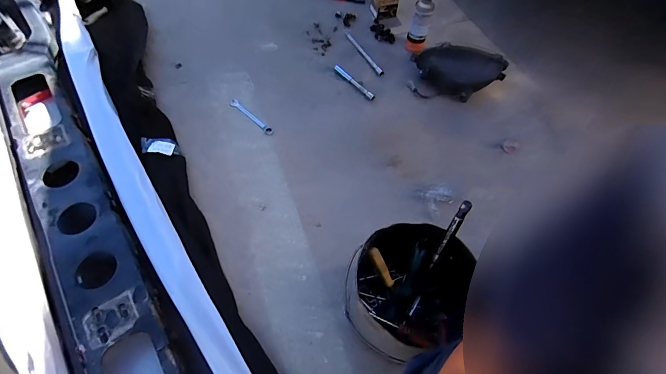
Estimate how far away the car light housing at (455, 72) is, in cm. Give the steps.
Edge pixels: (414, 56), (502, 80)
Actual size across the view ~ 28.4 cm
Size in pixels = sqrt((502 - 414)**2 + (80 - 56)**2) = 91 px
Focal length ~ 350 px
Depth = focal length * actual size / size in pixels = 350 * 28.4 / 91 = 109.2 cm
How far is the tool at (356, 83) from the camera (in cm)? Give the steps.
Edge pixels: (334, 66), (373, 99)
Actual size across the view ~ 16.6 cm
Size in pixels = sqrt((373 - 334)**2 + (99 - 66)**2) = 51 px
Depth = focal length * actual size / size in pixels = 350 * 16.6 / 51 = 113.9 cm
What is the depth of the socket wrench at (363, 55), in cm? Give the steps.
Edge pixels: (346, 32), (382, 75)
Actual size across the view ~ 19.3 cm
Size in pixels = sqrt((382 - 346)**2 + (75 - 32)**2) = 56 px
Depth = focal length * actual size / size in pixels = 350 * 19.3 / 56 = 120.6 cm
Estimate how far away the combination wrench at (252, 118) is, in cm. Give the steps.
Edge pixels: (230, 101), (272, 134)
Actual size across the view ~ 16.3 cm
Size in pixels = sqrt((272 - 230)**2 + (134 - 101)**2) = 53 px
Depth = focal length * actual size / size in pixels = 350 * 16.3 / 53 = 107.6 cm
